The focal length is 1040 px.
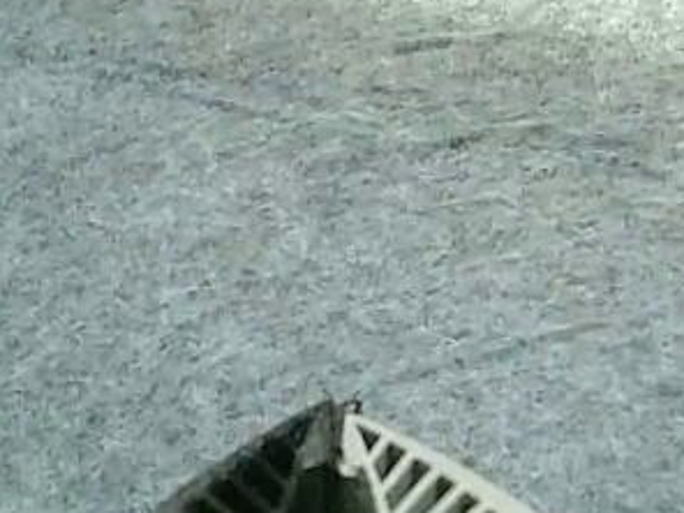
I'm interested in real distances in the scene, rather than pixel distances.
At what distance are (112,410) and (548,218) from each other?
0.093 meters

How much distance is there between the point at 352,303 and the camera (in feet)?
0.666

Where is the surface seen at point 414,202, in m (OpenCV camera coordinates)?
(0.015, -0.011, 0.211)

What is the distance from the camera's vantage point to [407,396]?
0.634 ft

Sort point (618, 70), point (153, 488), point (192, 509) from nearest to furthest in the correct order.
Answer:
point (192, 509) → point (153, 488) → point (618, 70)

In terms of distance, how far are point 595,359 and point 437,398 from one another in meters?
0.030

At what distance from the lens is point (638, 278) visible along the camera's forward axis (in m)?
0.197

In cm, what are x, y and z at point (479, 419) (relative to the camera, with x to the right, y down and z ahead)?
(2.5, 3.0, 18.9)

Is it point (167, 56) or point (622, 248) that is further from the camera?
point (167, 56)

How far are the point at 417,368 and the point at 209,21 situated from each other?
96mm

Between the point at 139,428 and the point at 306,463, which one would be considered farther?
the point at 139,428

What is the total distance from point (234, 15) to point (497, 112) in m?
0.065

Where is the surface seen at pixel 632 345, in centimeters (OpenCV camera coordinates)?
(5.4, 1.7, 19.1)

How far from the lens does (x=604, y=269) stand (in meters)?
0.198

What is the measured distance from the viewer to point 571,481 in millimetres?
182

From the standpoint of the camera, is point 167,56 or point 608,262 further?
point 167,56

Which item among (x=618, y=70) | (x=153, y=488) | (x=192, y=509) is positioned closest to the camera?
(x=192, y=509)

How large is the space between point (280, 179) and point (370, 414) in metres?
0.055

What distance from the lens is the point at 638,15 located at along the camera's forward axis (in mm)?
223

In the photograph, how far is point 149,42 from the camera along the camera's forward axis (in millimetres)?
238

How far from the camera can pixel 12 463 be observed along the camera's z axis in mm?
200

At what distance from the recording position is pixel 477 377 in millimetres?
193

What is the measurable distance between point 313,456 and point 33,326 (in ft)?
0.350
